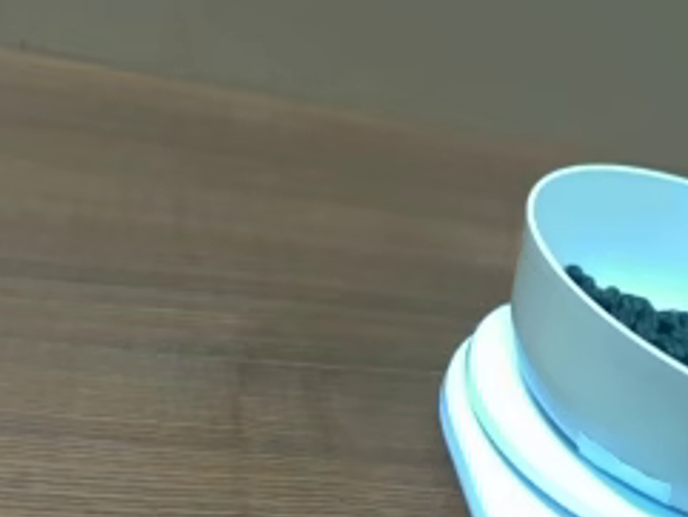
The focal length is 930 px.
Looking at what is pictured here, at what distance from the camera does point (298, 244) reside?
0.477 metres

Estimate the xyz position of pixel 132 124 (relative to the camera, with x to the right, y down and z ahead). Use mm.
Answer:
(-123, -78, 537)

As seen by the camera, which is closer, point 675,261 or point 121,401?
point 121,401

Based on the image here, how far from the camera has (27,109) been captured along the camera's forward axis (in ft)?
1.707

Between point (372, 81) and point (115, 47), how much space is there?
0.174m

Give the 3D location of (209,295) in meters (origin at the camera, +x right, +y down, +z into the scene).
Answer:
(-0.061, 0.017, 0.422)

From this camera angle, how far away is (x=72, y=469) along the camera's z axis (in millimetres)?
318

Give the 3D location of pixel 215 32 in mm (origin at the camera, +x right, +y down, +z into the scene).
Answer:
(-84, -148, 601)

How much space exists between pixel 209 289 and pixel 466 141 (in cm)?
28.5

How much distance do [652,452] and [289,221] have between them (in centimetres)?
24.8

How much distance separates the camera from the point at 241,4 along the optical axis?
0.592 metres

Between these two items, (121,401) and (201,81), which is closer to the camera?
(121,401)

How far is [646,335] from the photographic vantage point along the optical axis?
1.195ft

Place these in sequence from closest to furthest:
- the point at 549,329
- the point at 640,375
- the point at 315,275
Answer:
the point at 640,375 → the point at 549,329 → the point at 315,275

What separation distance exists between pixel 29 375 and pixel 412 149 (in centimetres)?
33.3

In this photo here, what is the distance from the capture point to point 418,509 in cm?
34.6

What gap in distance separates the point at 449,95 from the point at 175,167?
0.755ft

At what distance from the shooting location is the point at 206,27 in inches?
23.53

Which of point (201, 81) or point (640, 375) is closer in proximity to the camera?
point (640, 375)

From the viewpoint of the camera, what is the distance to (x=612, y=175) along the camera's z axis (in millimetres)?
394

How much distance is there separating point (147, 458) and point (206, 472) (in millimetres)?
22

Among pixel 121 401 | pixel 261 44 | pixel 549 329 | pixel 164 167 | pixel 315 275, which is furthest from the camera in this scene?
pixel 261 44

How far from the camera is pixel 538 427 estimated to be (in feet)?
1.101
